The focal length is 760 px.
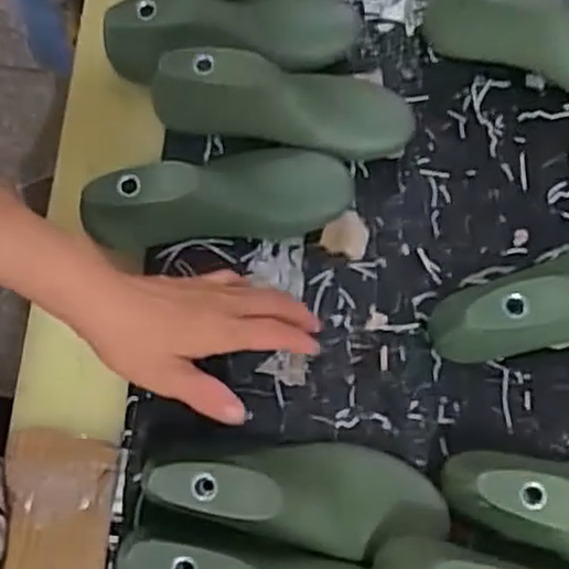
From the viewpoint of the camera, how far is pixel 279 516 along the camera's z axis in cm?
44.2

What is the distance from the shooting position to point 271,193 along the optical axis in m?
0.55

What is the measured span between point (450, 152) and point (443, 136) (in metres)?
0.01

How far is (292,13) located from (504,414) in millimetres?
343

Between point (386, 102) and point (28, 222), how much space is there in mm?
309

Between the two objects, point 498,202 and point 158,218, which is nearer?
point 158,218

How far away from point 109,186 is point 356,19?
0.27 m

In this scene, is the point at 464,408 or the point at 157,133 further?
the point at 157,133

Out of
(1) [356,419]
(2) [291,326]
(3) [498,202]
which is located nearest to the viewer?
(2) [291,326]

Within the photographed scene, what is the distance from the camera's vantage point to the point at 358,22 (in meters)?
0.64

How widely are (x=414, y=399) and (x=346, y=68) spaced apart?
0.27 metres

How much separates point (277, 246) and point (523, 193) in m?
0.20

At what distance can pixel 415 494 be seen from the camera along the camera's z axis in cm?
49.8

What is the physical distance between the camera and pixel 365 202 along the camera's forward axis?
593mm

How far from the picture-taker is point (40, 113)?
1461 mm

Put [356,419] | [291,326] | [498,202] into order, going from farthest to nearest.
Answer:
[498,202] > [356,419] > [291,326]

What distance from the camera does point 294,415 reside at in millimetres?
539

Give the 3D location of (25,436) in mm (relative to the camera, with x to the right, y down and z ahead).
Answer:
(-185, 109, 531)

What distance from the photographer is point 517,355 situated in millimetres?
560

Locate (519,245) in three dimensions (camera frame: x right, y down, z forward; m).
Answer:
(0.176, -0.030, 0.594)

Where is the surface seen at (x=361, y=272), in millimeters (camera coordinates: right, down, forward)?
(56, -9, 575)

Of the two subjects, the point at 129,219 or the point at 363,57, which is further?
the point at 363,57

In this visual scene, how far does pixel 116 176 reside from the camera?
0.50 meters
